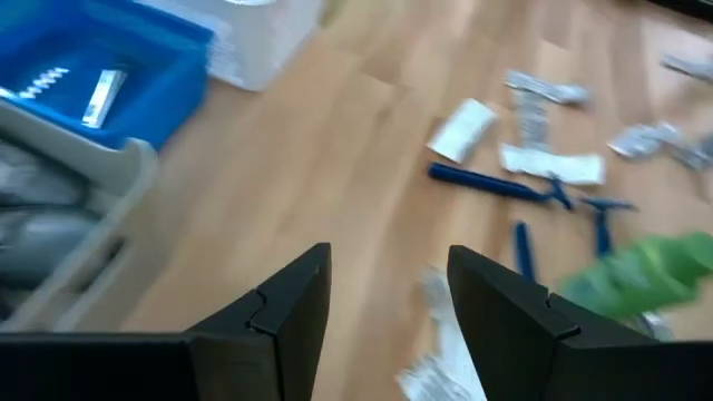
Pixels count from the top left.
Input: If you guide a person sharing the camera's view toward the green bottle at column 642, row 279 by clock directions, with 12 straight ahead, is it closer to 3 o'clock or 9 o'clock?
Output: 3 o'clock
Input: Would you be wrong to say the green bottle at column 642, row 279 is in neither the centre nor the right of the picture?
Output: Yes
